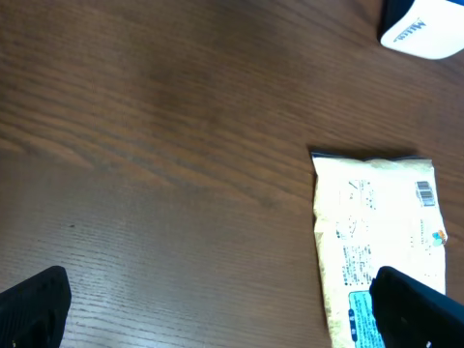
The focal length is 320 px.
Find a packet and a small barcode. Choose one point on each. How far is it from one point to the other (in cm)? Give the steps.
Packet: pixel (380, 228), depth ~ 29.9 cm
Small barcode: pixel (424, 189), depth ~ 29.8 cm
Gap in the image plane ~ 5.6 cm
Depth gap = 29.9 - 29.8 = 0.1 cm
Straight-line distance = sqrt(gap in the image plane**2 + depth gap**2) = sqrt(5.6**2 + 0.1**2) = 5.6 cm
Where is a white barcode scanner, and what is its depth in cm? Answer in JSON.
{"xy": [429, 28], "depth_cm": 30.4}
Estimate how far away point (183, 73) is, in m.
0.30
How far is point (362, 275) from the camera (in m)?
0.30
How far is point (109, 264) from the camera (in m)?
0.28
